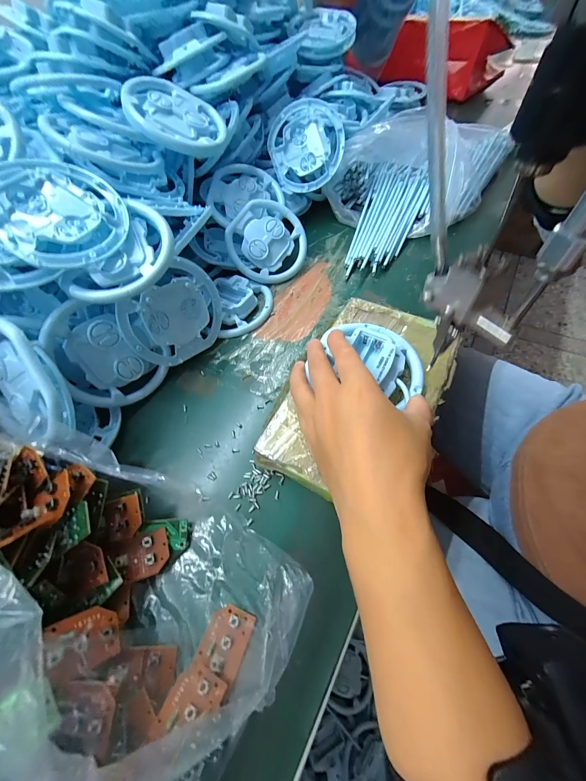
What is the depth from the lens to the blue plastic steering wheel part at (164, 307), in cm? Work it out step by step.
Opposite edges: (130, 347), (213, 282)
True size across the view ≈ 10.9 cm
Size in pixels = √((213 − 130)² + (347 − 282)²) = 105 px
Focal length ≈ 280 px
Distance from the camera = focal length × true size ÷ size in pixels = 280 × 10.9 ÷ 105 = 29.1 cm
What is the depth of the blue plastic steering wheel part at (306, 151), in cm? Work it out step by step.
Opposite edges: (305, 97), (305, 194)
True size across the view ≈ 13.4 cm
Size in pixels = 194 − 97 = 97 px
Distance from the camera = focal length × true size ÷ size in pixels = 280 × 13.4 ÷ 97 = 38.7 cm
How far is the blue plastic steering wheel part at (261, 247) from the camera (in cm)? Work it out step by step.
Opposite edges: (265, 199), (265, 284)
True size across the view ≈ 11.1 cm
Size in pixels = 284 − 199 = 85 px
Distance from the camera = focal length × true size ÷ size in pixels = 280 × 11.1 ÷ 85 = 36.6 cm
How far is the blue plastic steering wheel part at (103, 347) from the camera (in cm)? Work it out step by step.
Opposite edges: (55, 309), (140, 401)
True size across the view ≈ 11.8 cm
Size in pixels = √((140 − 55)² + (401 − 309)²) = 125 px
Distance from the camera = focal length × true size ÷ size in pixels = 280 × 11.8 ÷ 125 = 26.4 cm
